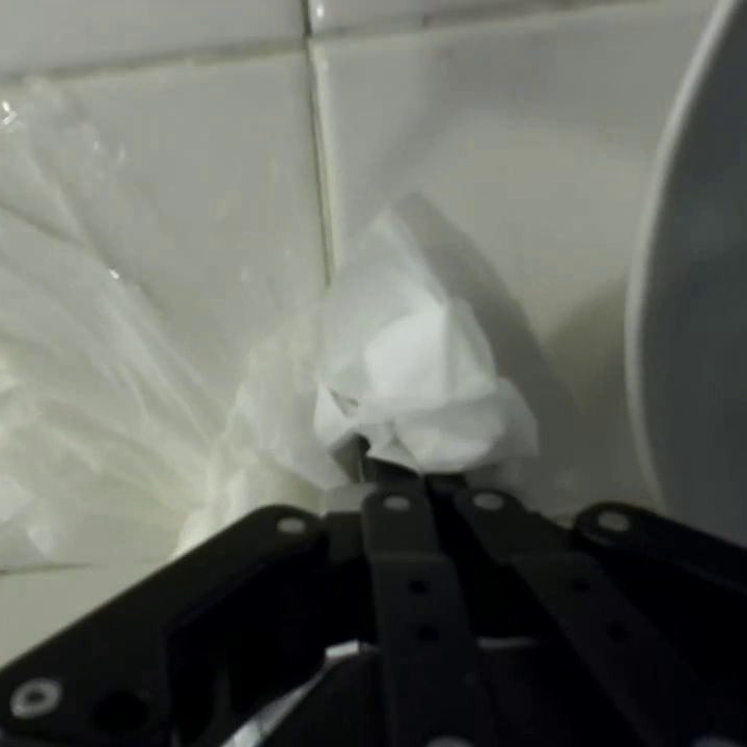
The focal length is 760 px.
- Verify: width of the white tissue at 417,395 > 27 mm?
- Yes.
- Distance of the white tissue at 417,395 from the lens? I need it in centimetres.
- 14.3 cm.
